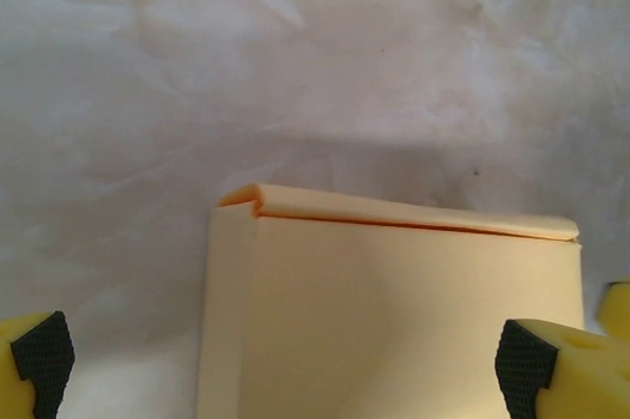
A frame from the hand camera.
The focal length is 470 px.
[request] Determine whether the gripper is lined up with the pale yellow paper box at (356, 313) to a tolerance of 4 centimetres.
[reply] yes
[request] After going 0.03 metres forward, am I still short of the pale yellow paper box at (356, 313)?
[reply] no
